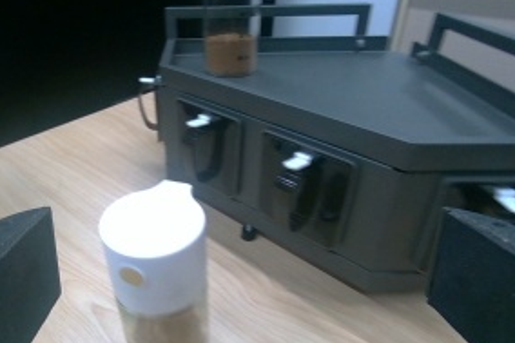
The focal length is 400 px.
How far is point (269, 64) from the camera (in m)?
0.484
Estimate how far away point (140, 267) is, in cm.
21.5
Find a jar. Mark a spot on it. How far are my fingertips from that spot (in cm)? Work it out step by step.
Where the fingertips would meet: pixel (237, 217), depth ≈ 11.2 cm
Jar: pixel (156, 276), depth ≈ 22.1 cm
Forward = object depth - fingertip depth = 22.1 - 11.2 = 10.9 cm
Right of the fingertips ≈ -3.6 cm
Down from the fingertips ≈ 4.0 cm
Distance = √(forward² + right² + down²) = √(10.9² + (-3.6)² + 4.0²) = 12.2 cm
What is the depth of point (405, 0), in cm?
144.5
